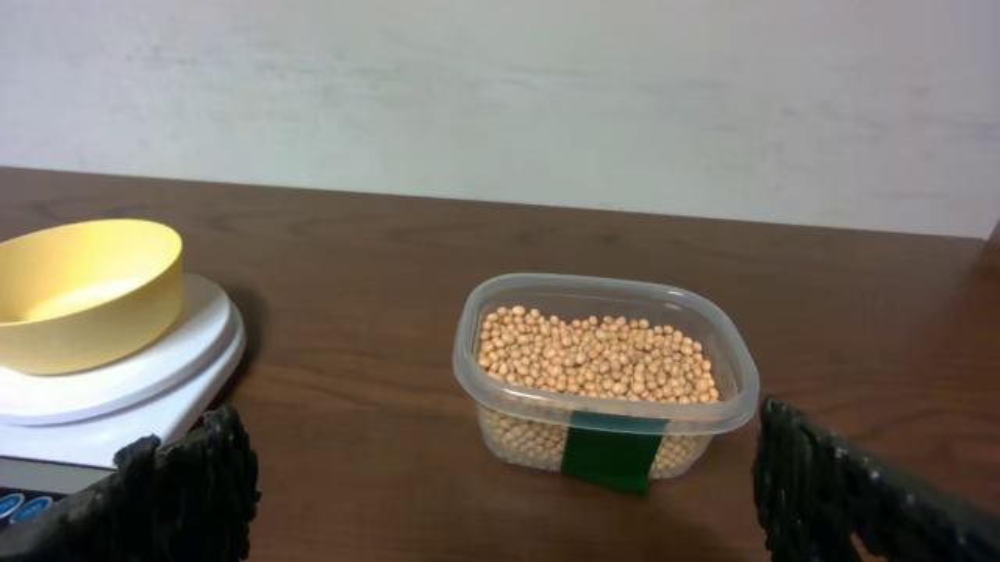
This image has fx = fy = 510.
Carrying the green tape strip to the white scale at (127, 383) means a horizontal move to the left in the frame.
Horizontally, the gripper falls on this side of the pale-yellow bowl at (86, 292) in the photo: right
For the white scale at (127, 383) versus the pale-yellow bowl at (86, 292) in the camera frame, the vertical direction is down.
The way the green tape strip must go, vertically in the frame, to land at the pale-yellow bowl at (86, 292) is up.
